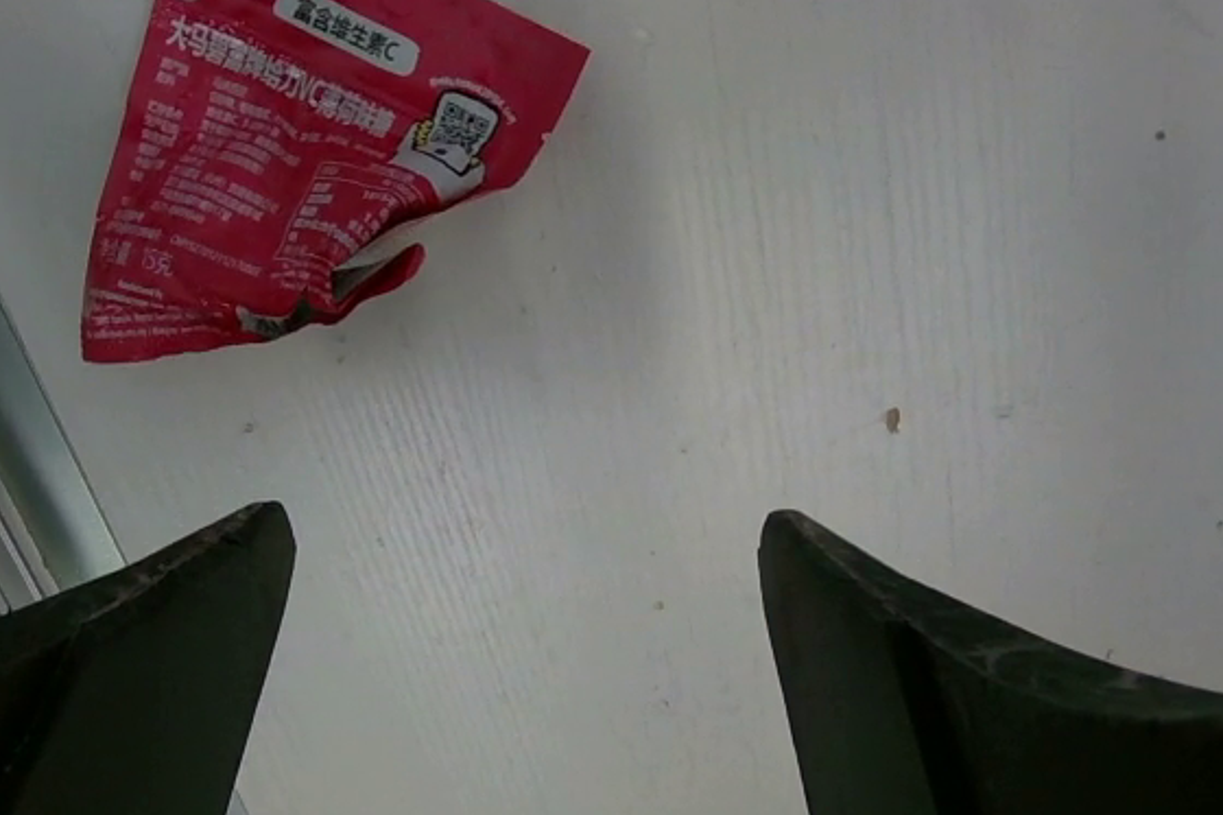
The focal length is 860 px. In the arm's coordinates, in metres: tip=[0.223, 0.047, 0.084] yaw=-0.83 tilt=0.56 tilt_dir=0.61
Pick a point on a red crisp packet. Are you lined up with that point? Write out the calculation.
Red crisp packet: pixel (328, 95)
Going straight down, the gripper lands at: (509, 402)
Gap right in the image ≈ -0.039 m
Gap up in the image ≈ 0.073 m
Image right, in the arm's axes = (cos(yaw), sin(yaw)) = (cos(-0.83), sin(-0.83)) = (0.675, -0.738)
Image up, in the arm's axes = (-sin(yaw), cos(yaw)) = (0.738, 0.675)
Move = gap right × image right + gap up × image up = -0.039 × (0.675, -0.738) + 0.073 × (0.738, 0.675) = (0.028, 0.078) m
New position = tip + move = (0.223, 0.047) + (0.028, 0.078) = (0.251, 0.125) m
Length of the move = √(0.028² + 0.078²) = 0.083 m
Lined up (within 0.02 m)? 0.083 ≥ 0.02, so no
